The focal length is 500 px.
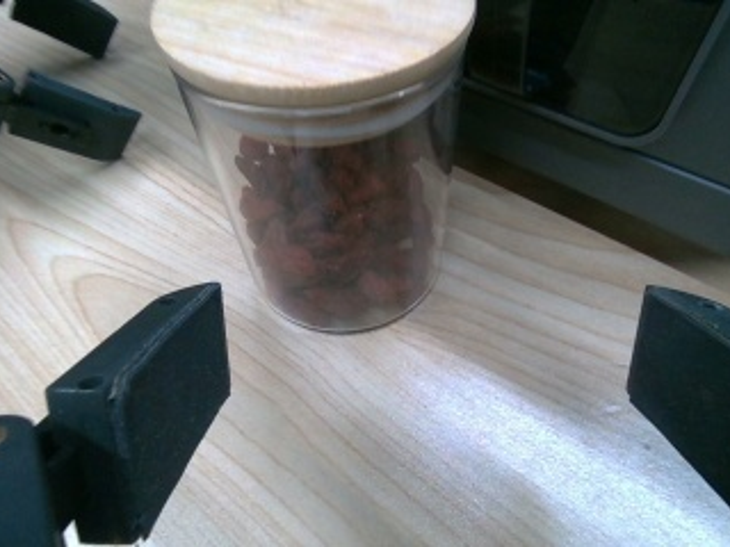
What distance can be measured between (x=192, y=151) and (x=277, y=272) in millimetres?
102

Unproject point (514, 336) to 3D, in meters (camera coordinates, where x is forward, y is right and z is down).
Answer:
(0.150, 0.046, 0.019)

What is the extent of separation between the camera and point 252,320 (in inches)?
6.24

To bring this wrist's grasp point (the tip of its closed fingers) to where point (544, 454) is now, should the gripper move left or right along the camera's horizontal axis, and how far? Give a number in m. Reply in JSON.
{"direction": "right", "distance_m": 0.034}

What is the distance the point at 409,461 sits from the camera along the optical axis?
0.426 ft

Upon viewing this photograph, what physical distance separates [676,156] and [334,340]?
10.9cm

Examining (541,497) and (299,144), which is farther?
(541,497)

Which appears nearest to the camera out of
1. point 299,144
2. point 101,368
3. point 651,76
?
point 101,368

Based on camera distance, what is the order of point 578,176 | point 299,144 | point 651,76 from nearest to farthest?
point 299,144 < point 651,76 < point 578,176

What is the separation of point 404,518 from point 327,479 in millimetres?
22

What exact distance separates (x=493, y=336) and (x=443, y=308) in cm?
1.8

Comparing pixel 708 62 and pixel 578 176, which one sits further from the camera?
pixel 578 176

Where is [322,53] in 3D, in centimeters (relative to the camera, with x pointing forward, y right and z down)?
(9.1, -0.8, -4.0)

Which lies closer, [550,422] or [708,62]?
[708,62]

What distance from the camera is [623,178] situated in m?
0.143

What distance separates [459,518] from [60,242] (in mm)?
163

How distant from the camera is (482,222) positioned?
178 mm

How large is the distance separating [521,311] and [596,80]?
69 mm

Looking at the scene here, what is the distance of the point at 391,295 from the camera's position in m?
0.143

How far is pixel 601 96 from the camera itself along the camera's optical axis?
129mm

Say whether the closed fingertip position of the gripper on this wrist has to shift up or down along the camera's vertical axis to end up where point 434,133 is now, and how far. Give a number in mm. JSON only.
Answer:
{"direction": "up", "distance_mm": 37}

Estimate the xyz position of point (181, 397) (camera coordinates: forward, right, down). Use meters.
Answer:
(0.079, -0.029, 0.019)

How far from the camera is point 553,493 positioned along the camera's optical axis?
123mm

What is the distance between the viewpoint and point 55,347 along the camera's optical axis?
156mm

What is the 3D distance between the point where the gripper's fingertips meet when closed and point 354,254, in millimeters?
24

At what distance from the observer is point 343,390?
5.62 inches

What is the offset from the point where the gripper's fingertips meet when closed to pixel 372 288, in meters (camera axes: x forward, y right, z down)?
(0.026, -0.011, -0.002)
